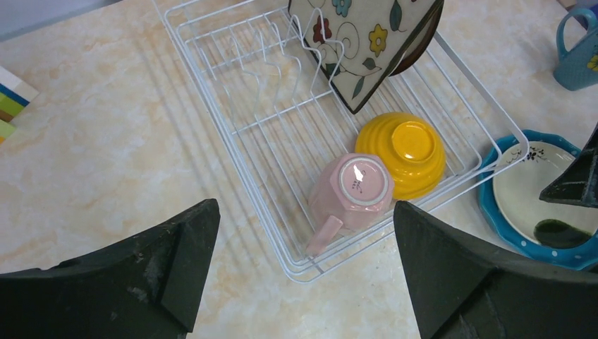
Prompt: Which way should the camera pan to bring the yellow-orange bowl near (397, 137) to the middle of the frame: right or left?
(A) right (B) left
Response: A

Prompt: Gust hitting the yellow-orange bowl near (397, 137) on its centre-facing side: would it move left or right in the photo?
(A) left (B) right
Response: B

